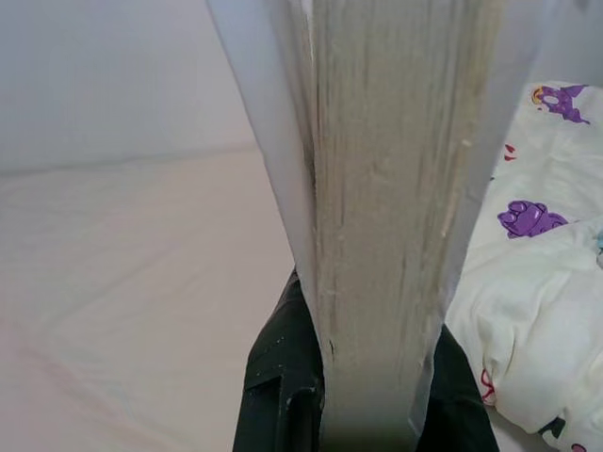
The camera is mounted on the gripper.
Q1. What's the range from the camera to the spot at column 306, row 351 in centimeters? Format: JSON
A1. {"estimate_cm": 6.3}

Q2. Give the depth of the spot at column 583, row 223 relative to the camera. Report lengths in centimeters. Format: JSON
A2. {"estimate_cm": 45.1}

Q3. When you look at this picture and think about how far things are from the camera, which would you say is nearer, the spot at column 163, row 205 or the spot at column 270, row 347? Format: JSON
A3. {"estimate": "spot at column 270, row 347"}

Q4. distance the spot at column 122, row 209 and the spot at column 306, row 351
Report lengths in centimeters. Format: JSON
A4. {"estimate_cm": 85.7}

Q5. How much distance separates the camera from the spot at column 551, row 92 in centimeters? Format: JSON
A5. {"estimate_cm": 81.7}

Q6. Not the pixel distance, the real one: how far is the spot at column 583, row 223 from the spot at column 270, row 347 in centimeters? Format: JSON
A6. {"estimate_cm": 51.0}

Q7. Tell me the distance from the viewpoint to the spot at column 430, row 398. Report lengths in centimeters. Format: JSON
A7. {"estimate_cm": 6.2}

